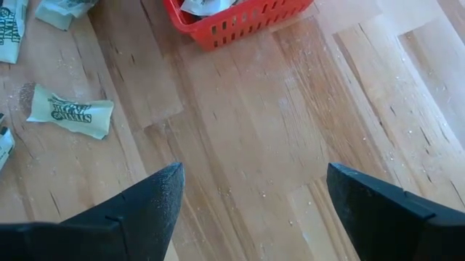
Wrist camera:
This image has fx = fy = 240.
For alignment with the red basket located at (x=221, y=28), the direction of travel is left.
In the end effector frame, the vertical misalignment between the approach axis and the red basket is 6.5 cm up.
In the plane normal to the approach direction, the tool must move to align with the pale green-and-white wrapper located at (x=83, y=118) by 12.6 cm to the left and 0.3 cm up.
Projected onto the approach axis, the distance from the fingertips to the red basket comes to 7.1 cm.
